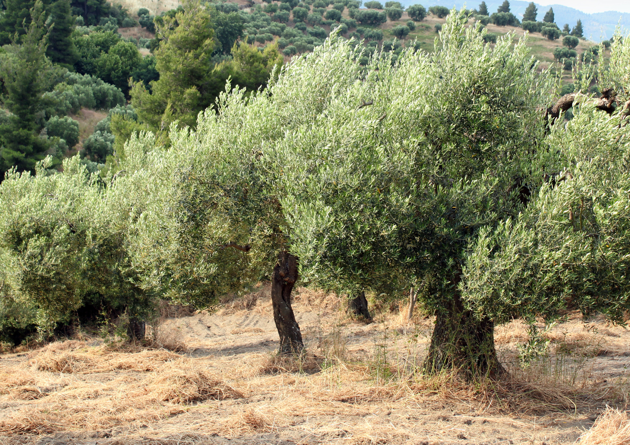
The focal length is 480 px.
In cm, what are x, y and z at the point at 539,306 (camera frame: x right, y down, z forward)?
(323, 121, 696)

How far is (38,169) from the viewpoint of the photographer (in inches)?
583

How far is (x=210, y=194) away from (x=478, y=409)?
6160mm

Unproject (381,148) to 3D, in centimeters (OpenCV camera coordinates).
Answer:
(103, -115, 752)

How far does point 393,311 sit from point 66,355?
11772 millimetres

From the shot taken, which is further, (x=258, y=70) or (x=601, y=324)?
(x=258, y=70)

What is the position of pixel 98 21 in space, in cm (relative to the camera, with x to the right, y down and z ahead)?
(-3201, -2969, 7162)

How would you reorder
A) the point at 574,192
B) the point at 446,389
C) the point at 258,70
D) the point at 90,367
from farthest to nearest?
the point at 258,70
the point at 90,367
the point at 446,389
the point at 574,192

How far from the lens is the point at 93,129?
46.3 m

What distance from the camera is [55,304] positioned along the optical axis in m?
13.5

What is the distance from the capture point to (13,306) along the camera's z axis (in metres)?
14.7

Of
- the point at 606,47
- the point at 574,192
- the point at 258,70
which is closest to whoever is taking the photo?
the point at 574,192

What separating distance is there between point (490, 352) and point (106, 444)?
21.3 feet

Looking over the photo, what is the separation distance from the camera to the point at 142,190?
12703mm

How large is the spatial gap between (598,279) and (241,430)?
5.80 metres

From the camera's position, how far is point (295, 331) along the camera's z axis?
11.9 m

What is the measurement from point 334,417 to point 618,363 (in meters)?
6.78

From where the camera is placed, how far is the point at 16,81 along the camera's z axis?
1447 inches

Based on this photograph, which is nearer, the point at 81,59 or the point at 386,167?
the point at 386,167

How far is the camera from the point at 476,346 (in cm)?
882

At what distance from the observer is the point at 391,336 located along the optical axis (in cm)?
1471

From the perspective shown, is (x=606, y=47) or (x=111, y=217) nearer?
(x=111, y=217)

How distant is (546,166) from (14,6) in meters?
63.8
